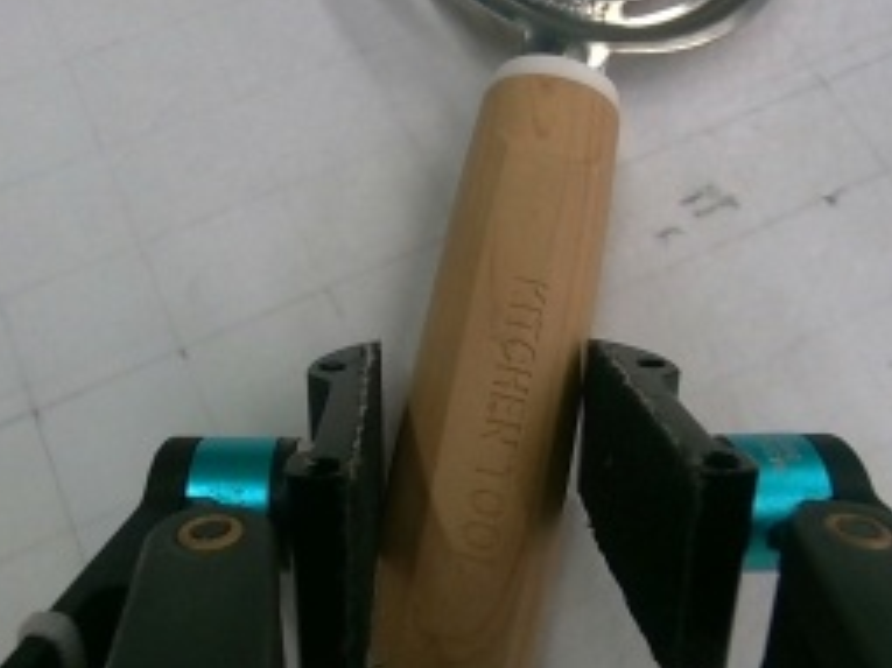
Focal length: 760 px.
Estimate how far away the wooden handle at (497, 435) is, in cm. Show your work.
True size ≈ 1.9 cm
Endpoints: (408, 419), (570, 449)
Size in the image = √((570 - 408)² + (449 - 419)²) = 165 px
Depth = focal length · true size / size in the image = 760 · 1.9 / 165 = 8.8 cm
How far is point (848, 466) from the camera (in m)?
0.071
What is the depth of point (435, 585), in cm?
8.0
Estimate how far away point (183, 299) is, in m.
0.119
